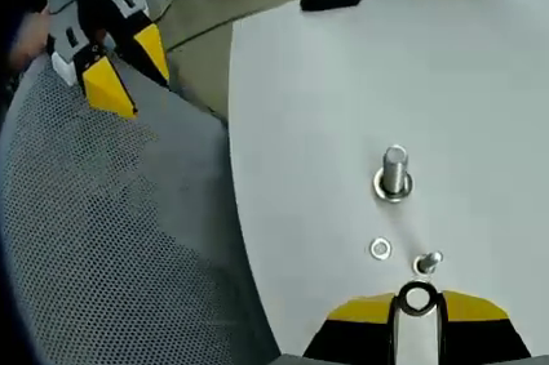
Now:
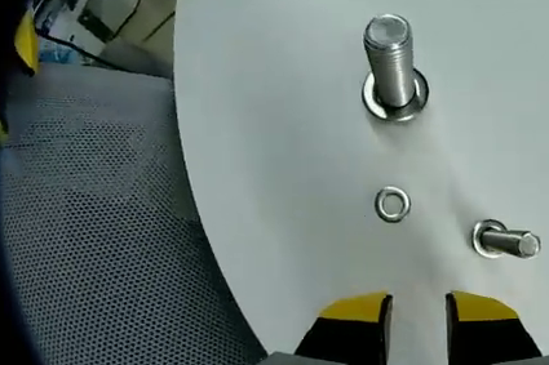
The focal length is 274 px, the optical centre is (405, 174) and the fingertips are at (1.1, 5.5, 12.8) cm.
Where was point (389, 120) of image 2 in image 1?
[386, 200]
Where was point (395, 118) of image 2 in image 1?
[390, 199]
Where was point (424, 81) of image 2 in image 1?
[410, 180]
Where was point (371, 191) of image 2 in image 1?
[367, 240]
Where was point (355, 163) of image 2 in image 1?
[361, 222]
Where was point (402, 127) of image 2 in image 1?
[393, 205]
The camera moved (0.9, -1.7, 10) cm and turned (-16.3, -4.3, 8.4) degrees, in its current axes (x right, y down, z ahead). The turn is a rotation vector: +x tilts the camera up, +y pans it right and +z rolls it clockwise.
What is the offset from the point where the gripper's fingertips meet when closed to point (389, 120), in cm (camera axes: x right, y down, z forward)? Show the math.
Same point in image 1: (386, 200)
Lens distortion: small
Corrected for the turn = (386, 200) rotated by (16.3, 4.3, -8.4) degrees = (405, 123)
Shift in x = 405 - 389 = 16 px
Pixels from centre = 405 - 405 = 0 px
Depth = (focal length × move right - pixels from centre × move ahead) / shift = (274 × 0.9 - 0 × 10) / 16 = (246.6 - 0) / 16 = 246.6 / 16 = 15.4 cm
Right of the camera = (x - centre x) × depth / focal length = (389 - 405) × 15.4 / 274 = -0.9 cm
Down from the camera = (y - centre y) × depth / focal length = (120 - 174) × 15.4 / 274 = -3.0 cm
Offset = (right, down, depth) - fingertips = (-0.9, -3.0, 15.4) - (1.1, 5.5, 12.8) = (-2.0, -8.5, 2.6) cm
Would closing now pinch that exact spot? no
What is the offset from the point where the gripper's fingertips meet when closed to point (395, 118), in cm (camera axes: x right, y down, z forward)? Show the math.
Same point in image 1: (390, 199)
Lens distortion: small
Corrected for the turn = (390, 199) rotated by (16.3, 4.3, -8.4) degrees = (409, 121)
Shift in x = 409 - 395 = 14 px
Pixels from centre = 409 - 405 = 4 px
Depth = (focal length × move right - pixels from centre × move ahead) / shift = (274 × 0.9 - 4 × 10) / 14 = (246.6 - 40) / 14 = 206.6 / 14 = 14.8 cm
Right of the camera = (x - centre x) × depth / focal length = (395 - 405) × 14.8 / 274 = -0.5 cm
Down from the camera = (y - centre y) × depth / focal length = (118 - 174) × 14.8 / 274 = -3.0 cm
Offset = (right, down, depth) - fingertips = (-0.5, -3.0, 14.8) - (1.1, 5.5, 12.8) = (-1.6, -8.5, 2.0) cm
Would closing now pinch that exact spot? no
